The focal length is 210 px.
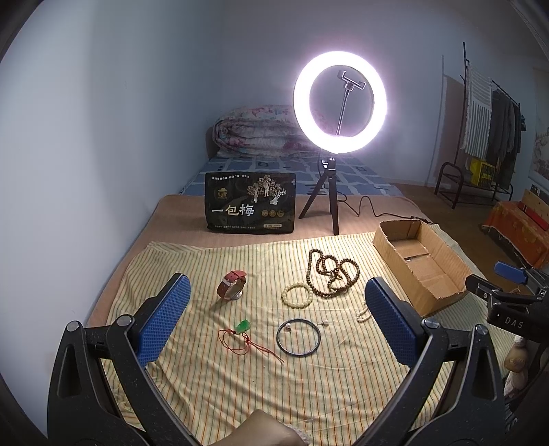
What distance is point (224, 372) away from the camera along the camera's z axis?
23.7 cm

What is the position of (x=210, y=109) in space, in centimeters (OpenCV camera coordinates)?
(-40.8, -68.0, 118.1)

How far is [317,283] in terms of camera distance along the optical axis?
398 mm

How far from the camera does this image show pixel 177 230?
54.1cm

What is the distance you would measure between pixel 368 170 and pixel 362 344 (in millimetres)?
1108

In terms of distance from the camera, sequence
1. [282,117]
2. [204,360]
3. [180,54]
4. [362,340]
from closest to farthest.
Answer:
[204,360]
[362,340]
[180,54]
[282,117]

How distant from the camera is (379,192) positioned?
33.69 inches

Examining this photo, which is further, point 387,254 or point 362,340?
point 387,254

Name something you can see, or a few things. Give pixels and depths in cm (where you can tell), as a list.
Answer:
- black printed bag (250,207): 54.3 cm
- lit ring light (339,102)
- long brown bead necklace (334,274)
- red cord (247,342)

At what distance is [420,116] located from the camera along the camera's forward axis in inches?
61.25

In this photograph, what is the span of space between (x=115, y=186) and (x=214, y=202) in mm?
269

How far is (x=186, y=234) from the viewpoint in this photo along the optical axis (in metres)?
0.527

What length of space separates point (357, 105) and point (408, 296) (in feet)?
5.626

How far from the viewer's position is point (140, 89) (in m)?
0.441

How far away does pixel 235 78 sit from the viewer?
1349mm

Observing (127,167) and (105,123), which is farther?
(127,167)

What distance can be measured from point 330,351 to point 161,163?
0.737m

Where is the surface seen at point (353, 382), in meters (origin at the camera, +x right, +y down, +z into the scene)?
(0.114, 0.240, 0.219)
